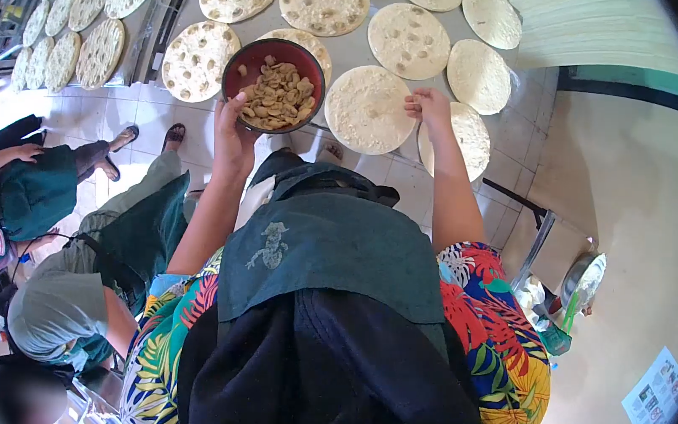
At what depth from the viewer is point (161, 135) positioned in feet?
3.72

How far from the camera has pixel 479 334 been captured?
0.527 feet

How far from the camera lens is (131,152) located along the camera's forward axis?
1138 millimetres

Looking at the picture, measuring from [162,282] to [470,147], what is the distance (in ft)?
2.22

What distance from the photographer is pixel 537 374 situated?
0.13 metres

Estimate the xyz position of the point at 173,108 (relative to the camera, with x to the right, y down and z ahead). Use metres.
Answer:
(-0.879, -0.566, 1.106)

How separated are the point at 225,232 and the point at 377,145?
37.0 cm

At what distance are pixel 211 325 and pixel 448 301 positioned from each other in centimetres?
19.1

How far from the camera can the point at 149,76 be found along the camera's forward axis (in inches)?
18.02

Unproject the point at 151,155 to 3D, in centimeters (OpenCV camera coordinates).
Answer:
(-107.3, -33.5, 117.7)

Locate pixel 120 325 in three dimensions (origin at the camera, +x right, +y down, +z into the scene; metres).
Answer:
(-0.385, 0.200, 0.302)

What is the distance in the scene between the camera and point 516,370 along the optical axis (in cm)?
13.6

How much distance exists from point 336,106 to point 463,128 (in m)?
0.31

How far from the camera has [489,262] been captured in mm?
282

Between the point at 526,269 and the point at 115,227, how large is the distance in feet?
4.40

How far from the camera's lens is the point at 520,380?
0.13 m

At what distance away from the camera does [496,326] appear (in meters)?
0.17

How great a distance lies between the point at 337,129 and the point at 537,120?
5.032 feet
